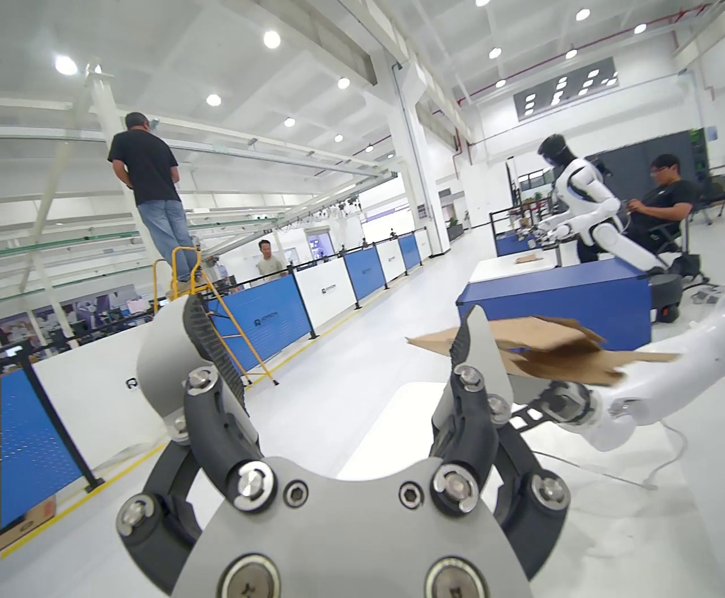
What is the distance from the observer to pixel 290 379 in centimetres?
296.5

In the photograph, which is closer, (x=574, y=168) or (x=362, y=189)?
(x=574, y=168)

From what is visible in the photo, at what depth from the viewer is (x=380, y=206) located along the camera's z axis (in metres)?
7.380

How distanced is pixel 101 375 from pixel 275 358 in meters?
2.020

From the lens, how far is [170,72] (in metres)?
3.590

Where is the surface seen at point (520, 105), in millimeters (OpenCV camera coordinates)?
(4491, -5386, 6881)

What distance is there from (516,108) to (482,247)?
4.138 metres

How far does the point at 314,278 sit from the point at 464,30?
6.834 m

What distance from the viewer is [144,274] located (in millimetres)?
6095

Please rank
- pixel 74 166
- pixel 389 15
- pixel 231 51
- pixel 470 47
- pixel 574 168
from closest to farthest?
pixel 574 168
pixel 231 51
pixel 74 166
pixel 389 15
pixel 470 47

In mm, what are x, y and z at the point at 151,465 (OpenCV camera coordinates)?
(-1590, 1254, 2032)

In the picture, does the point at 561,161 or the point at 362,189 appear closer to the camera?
the point at 561,161

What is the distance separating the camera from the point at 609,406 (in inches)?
13.53

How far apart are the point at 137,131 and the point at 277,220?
487.4 cm

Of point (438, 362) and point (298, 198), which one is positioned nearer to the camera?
point (438, 362)

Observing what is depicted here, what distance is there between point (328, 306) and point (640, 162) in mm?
5681

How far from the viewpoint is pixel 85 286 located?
5.265 meters

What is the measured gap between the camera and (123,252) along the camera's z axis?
571.5 cm

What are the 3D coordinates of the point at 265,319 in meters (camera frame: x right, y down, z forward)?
(-1.142, 0.172, 3.554)

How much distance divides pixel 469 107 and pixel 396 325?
7841 millimetres

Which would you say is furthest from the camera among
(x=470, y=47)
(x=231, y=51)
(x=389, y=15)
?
(x=470, y=47)

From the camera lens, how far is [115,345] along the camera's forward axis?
2099 millimetres

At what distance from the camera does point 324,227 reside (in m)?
7.305
